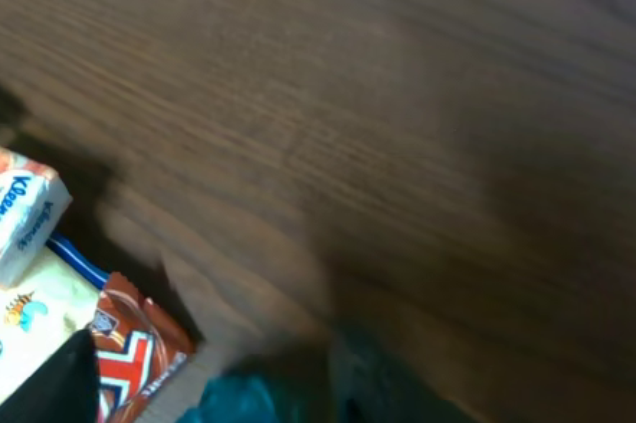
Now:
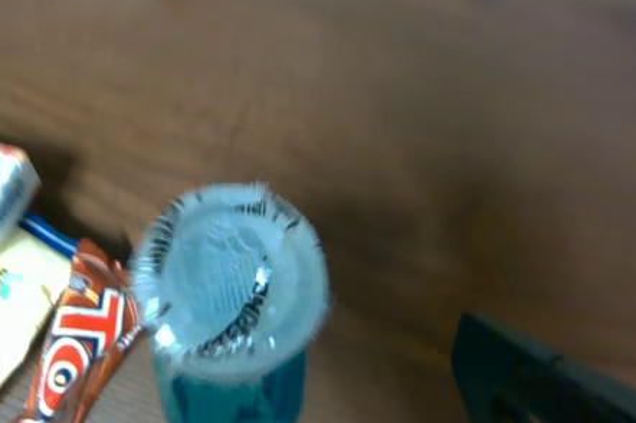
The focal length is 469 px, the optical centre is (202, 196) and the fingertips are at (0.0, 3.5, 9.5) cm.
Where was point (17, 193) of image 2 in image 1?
[45, 215]
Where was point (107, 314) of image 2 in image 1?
[133, 360]
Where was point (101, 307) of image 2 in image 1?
[127, 351]
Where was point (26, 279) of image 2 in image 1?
[49, 310]
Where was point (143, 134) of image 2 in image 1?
[188, 147]
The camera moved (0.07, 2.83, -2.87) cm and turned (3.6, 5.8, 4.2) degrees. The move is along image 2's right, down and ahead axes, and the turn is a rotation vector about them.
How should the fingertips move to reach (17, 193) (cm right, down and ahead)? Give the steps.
Same point in image 1: (45, 215)
Lens distortion: small
Without the rotation = (45, 215) rotated by (-3.6, -5.8, -4.2) degrees = (-8, 260)
Parallax in y = 260 - 193 = 67 px
Pixels from centre = 260 - 196 = 64 px
Depth = (focal length * move down - pixels from centre * move ahead) / parallax = (469 * 2.83 - 64 * (-2.87)) / 67 = (1327.27 - (-183.68)) / 67 = 1510.95 / 67 = 22.6 cm
Right of the camera = (x - centre x) * depth / focal length = (17 - 202) * 22.6 / 469 = -8.9 cm
Down from the camera = (y - centre y) * depth / focal length = (193 - 196) * 22.6 / 469 = -0.1 cm
Offset = (right, down, depth) - fingertips = (-8.9, -0.1, 22.6) - (0.0, 3.5, 9.5) = (-8.9, -3.6, 13.1) cm
Between the fingers? no
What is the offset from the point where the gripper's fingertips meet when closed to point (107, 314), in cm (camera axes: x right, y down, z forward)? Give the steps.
Same point in image 1: (133, 360)
Lens distortion: small
Without the rotation = (133, 360) rotated by (-3.6, -5.8, -4.2) degrees = (95, 404)
Parallax in y = 404 - 314 = 90 px
Pixels from centre = 404 - 196 = 208 px
Depth = (focal length * move down - pixels from centre * move ahead) / parallax = (469 * 2.83 - 208 * (-2.87)) / 90 = (1327.27 - (-596.96)) / 90 = 1924.23 / 90 = 21.4 cm
Right of the camera = (x - centre x) * depth / focal length = (107 - 202) * 21.4 / 469 = -4.3 cm
Down from the camera = (y - centre y) * depth / focal length = (314 - 196) * 21.4 / 469 = 5.4 cm
Offset = (right, down, depth) - fingertips = (-4.3, 5.4, 21.4) - (0.0, 3.5, 9.5) = (-4.3, 1.9, 11.9) cm
Between the fingers? no
